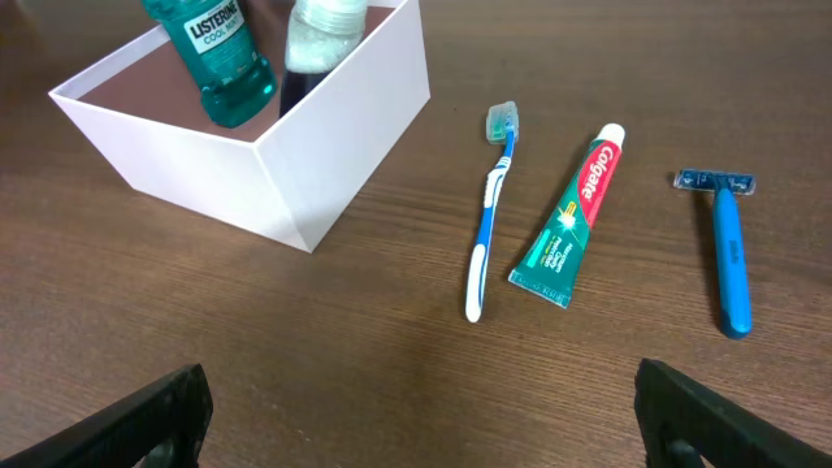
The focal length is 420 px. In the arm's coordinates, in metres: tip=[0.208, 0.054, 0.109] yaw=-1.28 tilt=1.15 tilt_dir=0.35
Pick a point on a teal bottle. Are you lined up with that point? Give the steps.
Teal bottle: at (206, 26)
Spot straight below the gripper: below the picture
Offset right in the picture ≈ -0.170 m
Offset up in the picture ≈ 0.304 m
Picture right, in the arm's axes = (cos(yaw), sin(yaw)) = (cos(-1.28), sin(-1.28)) = (0.287, -0.958)
Picture up, in the arm's axes = (-sin(yaw), cos(yaw)) = (0.958, 0.287)
Move = offset right × picture right + offset up × picture up = -0.170 × (0.287, -0.958) + 0.304 × (0.958, 0.287) = (0.242, 0.250) m
New position = tip + move = (0.208, 0.054) + (0.242, 0.250) = (0.450, 0.304) m
Distance to move = √(0.242² + 0.250²) = 0.348 m
Lined up (within 0.02 m)? 0.348 ≥ 0.02, so no
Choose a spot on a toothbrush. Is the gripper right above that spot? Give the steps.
Toothbrush: at (503, 117)
Spot straight below the gripper: below the picture
Offset right in the picture ≈ 0.056 m
Offset up in the picture ≈ 0.246 m
Picture right, in the arm's axes = (cos(yaw), sin(yaw)) = (cos(-1.28), sin(-1.28)) = (0.287, -0.958)
Picture up, in the arm's axes = (-sin(yaw), cos(yaw)) = (0.958, 0.287)
Move = offset right × picture right + offset up × picture up = 0.056 × (0.287, -0.958) + 0.246 × (0.958, 0.287) = (0.252, 0.017) m
New position = tip + move = (0.208, 0.054) + (0.252, 0.017) = (0.460, 0.071) m
Distance to move = √(0.252² + 0.017²) = 0.253 m
Lined up (within 0.02 m)? 0.253 ≥ 0.02, so no
